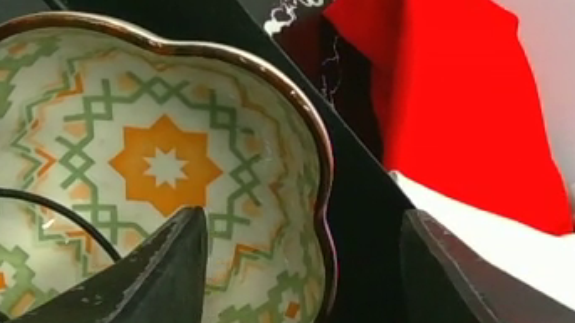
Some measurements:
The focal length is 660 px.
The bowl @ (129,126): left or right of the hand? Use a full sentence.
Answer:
Horizontally, the bowl is offset from the gripper to the left.
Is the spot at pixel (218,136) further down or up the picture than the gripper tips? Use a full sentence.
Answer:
The spot at pixel (218,136) is further up in the picture.
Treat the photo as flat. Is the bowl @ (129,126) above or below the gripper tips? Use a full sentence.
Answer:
In the photo, the bowl @ (129,126) is above the gripper tips.
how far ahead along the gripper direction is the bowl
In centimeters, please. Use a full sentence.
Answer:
To be level with the bowl, the gripper must still advance 2.0 cm.
